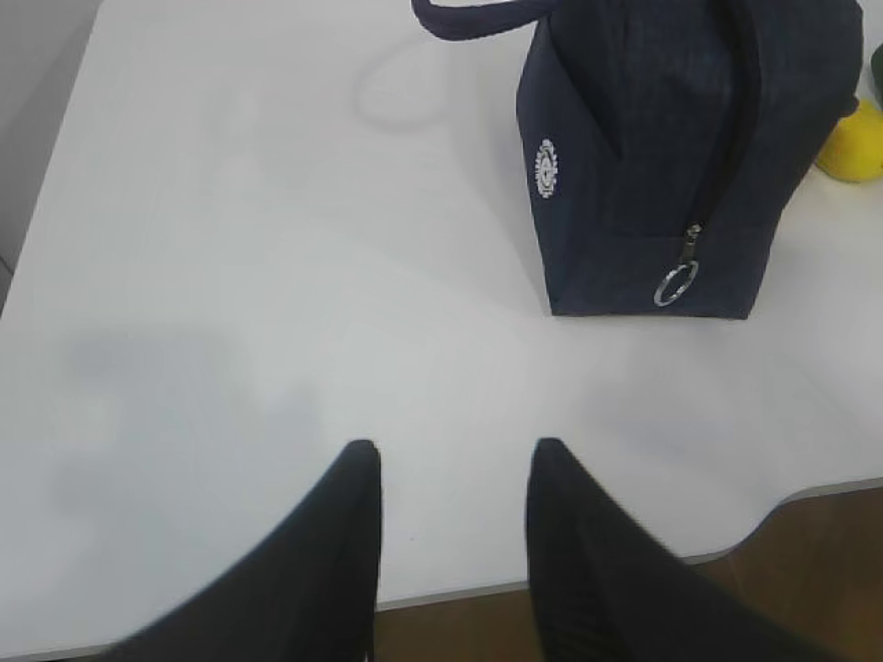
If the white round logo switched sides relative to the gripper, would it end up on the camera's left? yes
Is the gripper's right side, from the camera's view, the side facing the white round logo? yes
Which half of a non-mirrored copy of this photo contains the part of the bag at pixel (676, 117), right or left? right
